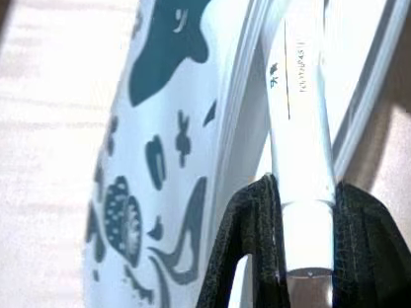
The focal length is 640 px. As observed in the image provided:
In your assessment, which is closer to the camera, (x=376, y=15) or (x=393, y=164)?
(x=376, y=15)

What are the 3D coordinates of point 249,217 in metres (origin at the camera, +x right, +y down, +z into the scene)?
(0.008, 0.012, 0.118)

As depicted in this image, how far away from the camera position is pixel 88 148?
28.8cm

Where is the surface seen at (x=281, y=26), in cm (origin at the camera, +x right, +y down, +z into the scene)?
(1.5, -2.5, 13.2)

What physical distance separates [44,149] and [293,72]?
186 millimetres

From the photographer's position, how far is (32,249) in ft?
0.901

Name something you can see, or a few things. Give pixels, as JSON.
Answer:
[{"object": "bag", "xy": [170, 107]}]

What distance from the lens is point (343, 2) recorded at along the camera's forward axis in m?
0.142

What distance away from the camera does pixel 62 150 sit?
0.951 ft

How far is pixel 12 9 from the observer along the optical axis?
322mm

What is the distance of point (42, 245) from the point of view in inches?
10.80

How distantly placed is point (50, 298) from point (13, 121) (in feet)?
0.279

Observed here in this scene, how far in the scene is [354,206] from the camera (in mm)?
116

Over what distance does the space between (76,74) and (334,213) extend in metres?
0.210

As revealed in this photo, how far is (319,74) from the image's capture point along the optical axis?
12.9 cm
